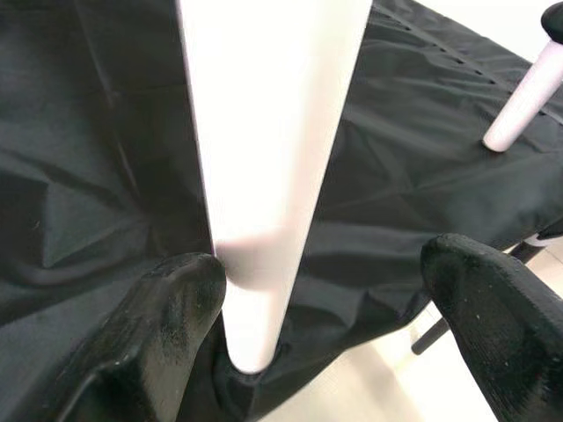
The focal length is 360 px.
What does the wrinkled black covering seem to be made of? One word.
Fabric
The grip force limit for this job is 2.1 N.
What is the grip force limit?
The grip force limit is 2.1 N.
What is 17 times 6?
17 times 6 is 102.
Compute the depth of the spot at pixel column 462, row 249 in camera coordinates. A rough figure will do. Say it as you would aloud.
eighty-six millimetres
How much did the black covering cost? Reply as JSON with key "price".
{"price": "can't tell from the photo"}
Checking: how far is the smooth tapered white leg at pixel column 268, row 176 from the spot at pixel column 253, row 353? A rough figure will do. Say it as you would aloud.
ninety-three millimetres
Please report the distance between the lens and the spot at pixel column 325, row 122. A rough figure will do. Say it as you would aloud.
seventy millimetres
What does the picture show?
Two dark gripper fingers are on either side of a pale tapered post standing on a wrinkled black surface, with another pale post at the right.
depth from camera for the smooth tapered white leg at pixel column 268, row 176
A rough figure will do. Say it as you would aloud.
seventy-four millimetres
